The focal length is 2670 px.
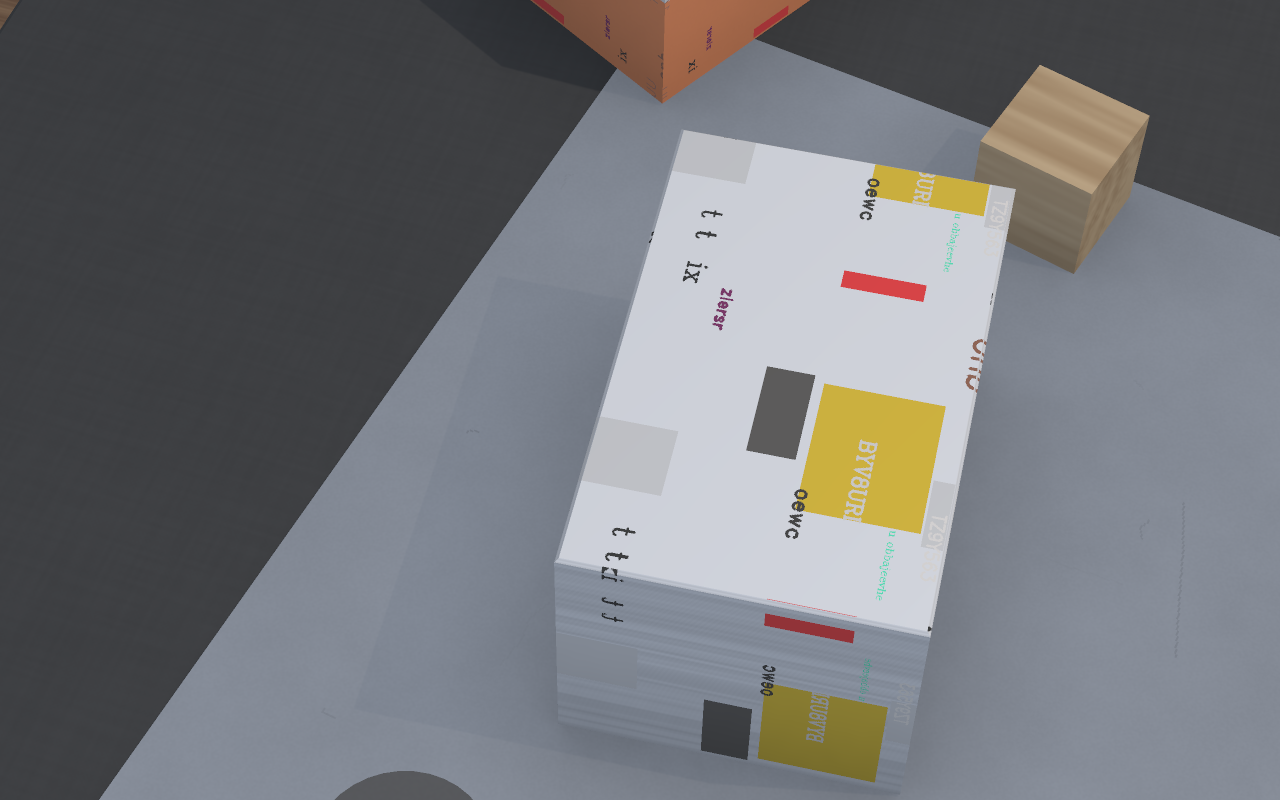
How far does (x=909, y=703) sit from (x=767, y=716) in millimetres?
34

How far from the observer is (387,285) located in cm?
66.9

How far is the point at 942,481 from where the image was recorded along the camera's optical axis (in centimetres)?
55.3

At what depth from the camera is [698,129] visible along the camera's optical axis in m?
0.70

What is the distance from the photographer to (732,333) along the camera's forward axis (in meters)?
0.57

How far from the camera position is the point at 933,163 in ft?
2.28

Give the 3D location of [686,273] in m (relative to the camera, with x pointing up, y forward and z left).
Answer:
(0.028, 0.584, -0.010)

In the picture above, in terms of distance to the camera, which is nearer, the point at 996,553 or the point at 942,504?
the point at 942,504

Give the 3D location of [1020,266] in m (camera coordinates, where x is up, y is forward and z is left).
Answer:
(0.034, 0.674, -0.096)

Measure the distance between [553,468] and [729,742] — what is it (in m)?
0.09

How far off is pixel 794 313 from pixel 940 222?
0.139 feet

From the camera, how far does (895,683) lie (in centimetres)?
54.8

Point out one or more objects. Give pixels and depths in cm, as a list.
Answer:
- block (1062,165): 65.4 cm

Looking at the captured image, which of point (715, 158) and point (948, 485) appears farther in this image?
point (715, 158)

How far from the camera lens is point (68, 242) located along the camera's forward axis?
2.218 ft

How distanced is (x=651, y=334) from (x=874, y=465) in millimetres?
57

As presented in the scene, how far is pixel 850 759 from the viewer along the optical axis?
1.895 feet

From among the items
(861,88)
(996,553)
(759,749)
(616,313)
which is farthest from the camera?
(861,88)
